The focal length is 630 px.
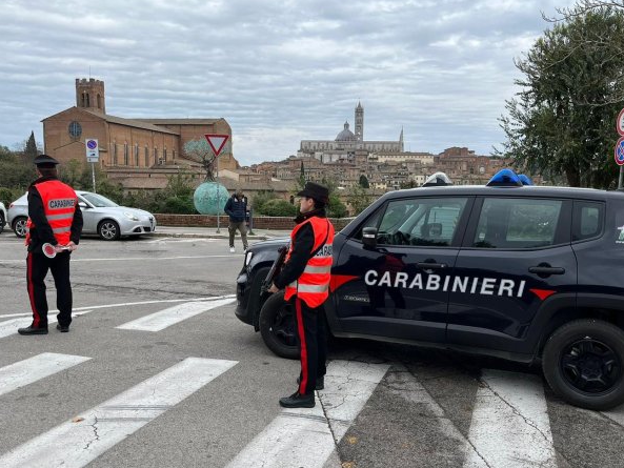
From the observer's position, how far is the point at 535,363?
6.08m

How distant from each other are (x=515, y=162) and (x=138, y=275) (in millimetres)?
18452

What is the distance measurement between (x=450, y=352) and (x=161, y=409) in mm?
3064

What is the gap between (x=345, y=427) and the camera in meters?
4.33

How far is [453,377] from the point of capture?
5.54m

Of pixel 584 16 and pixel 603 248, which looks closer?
pixel 603 248

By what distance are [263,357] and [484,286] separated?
2.30 meters

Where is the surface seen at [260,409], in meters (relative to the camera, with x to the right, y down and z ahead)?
(-0.38, 1.31, 4.66)

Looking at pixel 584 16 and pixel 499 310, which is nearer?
pixel 499 310

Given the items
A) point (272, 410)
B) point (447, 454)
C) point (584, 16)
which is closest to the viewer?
point (447, 454)

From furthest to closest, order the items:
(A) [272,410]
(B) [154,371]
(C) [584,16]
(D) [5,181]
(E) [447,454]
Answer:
(D) [5,181] > (C) [584,16] > (B) [154,371] > (A) [272,410] > (E) [447,454]

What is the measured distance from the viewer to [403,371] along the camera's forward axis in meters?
5.67

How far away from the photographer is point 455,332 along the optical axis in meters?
5.14

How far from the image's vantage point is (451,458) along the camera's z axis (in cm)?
384

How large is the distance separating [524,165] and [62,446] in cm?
2450

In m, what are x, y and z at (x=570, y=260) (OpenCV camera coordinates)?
(2.01, 0.20, 4.78)

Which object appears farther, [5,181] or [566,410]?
[5,181]

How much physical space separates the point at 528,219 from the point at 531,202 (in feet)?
0.49

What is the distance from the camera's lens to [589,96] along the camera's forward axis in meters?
22.4

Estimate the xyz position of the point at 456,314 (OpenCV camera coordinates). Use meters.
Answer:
(1.20, 0.67, 5.13)

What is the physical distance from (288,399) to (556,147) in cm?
2178

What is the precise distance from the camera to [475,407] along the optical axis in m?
4.76

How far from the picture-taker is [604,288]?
182 inches
